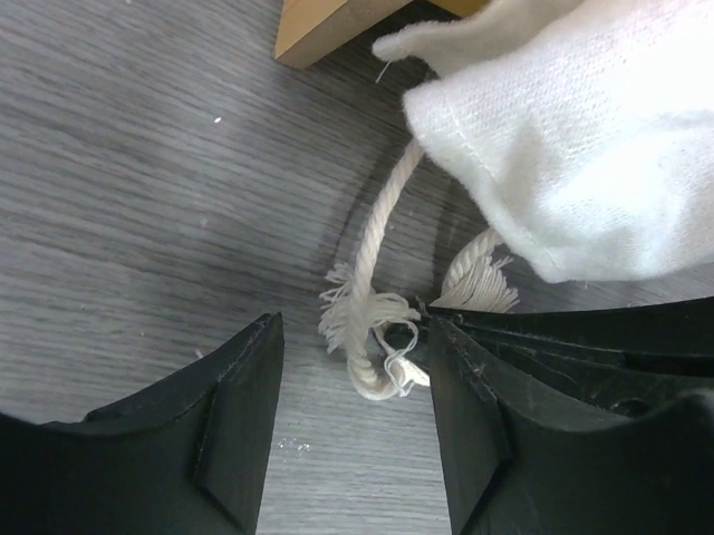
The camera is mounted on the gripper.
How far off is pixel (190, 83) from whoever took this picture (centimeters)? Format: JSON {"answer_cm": 13.8}
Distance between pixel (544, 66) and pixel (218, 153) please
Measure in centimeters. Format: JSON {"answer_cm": 10.4}
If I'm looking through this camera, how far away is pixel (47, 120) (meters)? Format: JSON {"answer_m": 0.125}
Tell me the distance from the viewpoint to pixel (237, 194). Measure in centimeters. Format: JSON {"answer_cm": 14.8}
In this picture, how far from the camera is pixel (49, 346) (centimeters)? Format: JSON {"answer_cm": 13.2}
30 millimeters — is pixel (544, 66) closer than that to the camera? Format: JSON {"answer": false}
